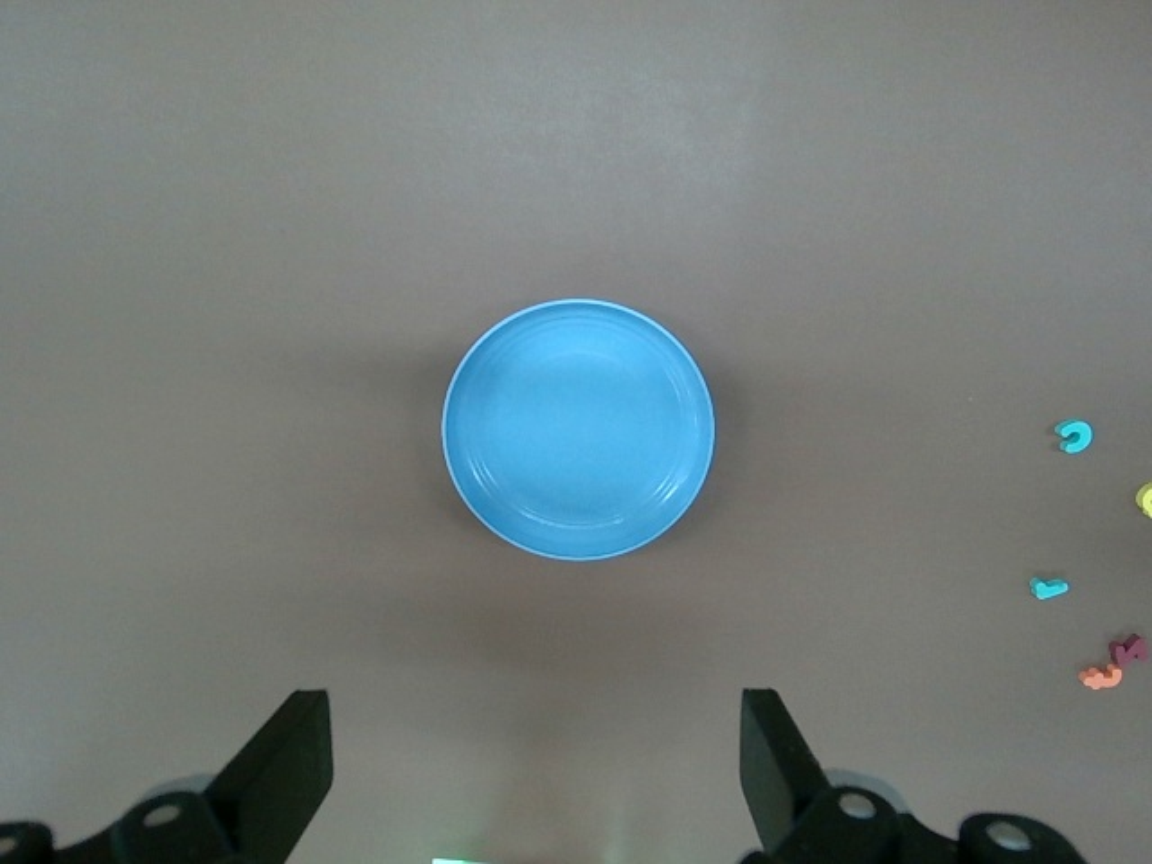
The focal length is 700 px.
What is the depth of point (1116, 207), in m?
0.483
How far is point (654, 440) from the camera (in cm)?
52.6
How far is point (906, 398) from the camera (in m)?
0.523
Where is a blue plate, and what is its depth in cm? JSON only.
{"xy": [578, 431], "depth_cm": 52.6}
